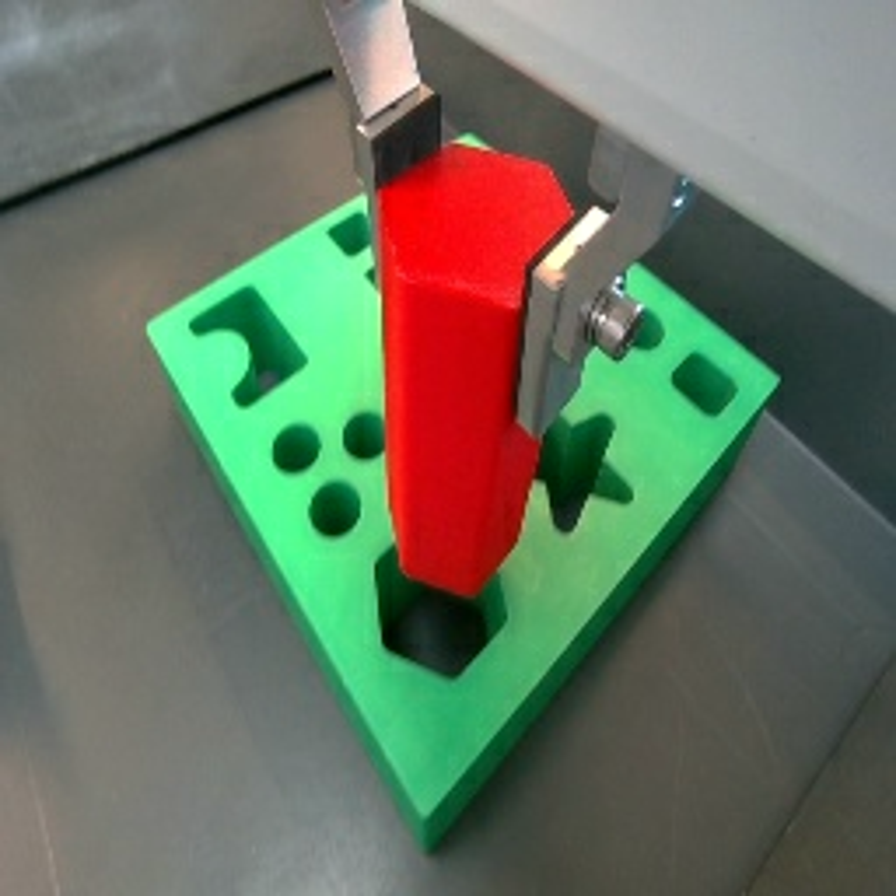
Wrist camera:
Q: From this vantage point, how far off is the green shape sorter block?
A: 32.4 centimetres
